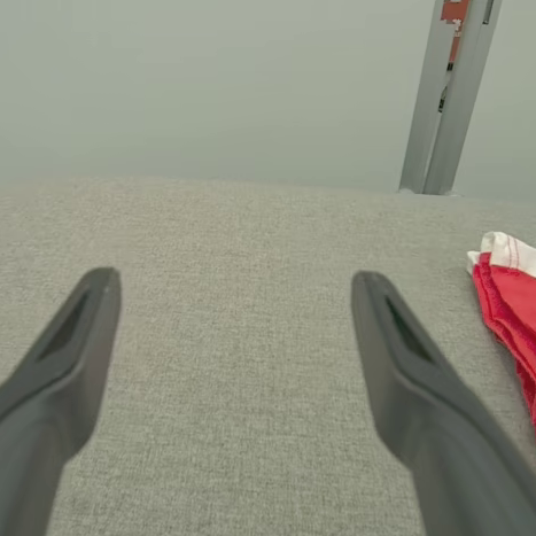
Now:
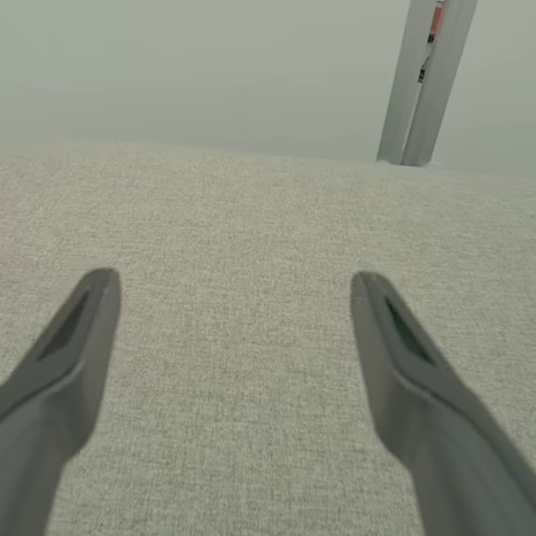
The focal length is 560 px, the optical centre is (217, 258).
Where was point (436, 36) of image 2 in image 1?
[455, 64]
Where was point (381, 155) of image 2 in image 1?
[403, 184]
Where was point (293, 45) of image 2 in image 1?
[316, 81]
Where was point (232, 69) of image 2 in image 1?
[258, 105]
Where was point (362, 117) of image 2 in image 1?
[384, 148]
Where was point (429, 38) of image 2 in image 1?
[448, 67]
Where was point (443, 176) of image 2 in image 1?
[468, 204]
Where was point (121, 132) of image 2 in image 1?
[152, 167]
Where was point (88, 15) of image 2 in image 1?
[122, 58]
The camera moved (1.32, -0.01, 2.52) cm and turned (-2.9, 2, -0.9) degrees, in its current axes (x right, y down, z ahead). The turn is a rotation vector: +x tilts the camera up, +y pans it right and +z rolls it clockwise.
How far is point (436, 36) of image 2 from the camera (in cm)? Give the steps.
In image 1: (455, 64)
Lens distortion: small
Without the rotation = (455, 64) rotated by (2.9, -2, 0.9) degrees = (440, 38)
Disparity in x = 440 - 436 = 4 px, too small to triangulate
Depth ≈ 69.0 cm
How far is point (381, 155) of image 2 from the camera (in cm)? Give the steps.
In image 1: (403, 184)
Lens distortion: small
Without the rotation = (403, 184) rotated by (2.9, -2, 0.9) degrees = (384, 159)
Disparity in y = 159 - 155 = 4 px, too small to triangulate
Depth ≈ 78.0 cm
